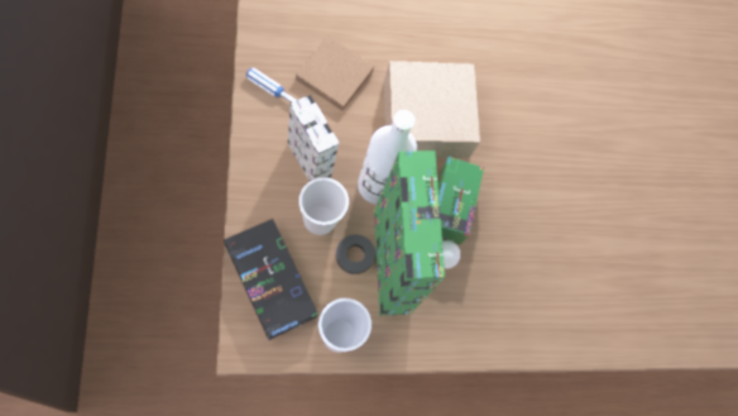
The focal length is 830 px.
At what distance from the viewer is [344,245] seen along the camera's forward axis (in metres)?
1.449

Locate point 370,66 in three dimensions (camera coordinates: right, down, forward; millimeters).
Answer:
(3, -266, 1551)

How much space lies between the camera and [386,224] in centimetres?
134.7

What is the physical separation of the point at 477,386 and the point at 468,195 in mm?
796

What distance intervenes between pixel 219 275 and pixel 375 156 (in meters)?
0.899

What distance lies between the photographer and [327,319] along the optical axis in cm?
138.6

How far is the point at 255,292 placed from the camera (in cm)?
138.6

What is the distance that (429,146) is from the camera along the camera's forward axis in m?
1.479

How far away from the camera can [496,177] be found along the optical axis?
154.1cm

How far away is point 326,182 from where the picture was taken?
4.576 ft

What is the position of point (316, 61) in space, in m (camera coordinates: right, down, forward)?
(-0.097, -0.273, 1.541)

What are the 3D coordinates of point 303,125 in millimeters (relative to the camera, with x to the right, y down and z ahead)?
(-104, -132, 1339)

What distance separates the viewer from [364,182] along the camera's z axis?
144.1cm

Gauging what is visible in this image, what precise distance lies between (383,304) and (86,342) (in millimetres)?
939

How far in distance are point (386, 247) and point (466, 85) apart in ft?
1.167

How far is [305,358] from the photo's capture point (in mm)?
1405

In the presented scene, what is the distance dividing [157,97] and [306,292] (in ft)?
3.369
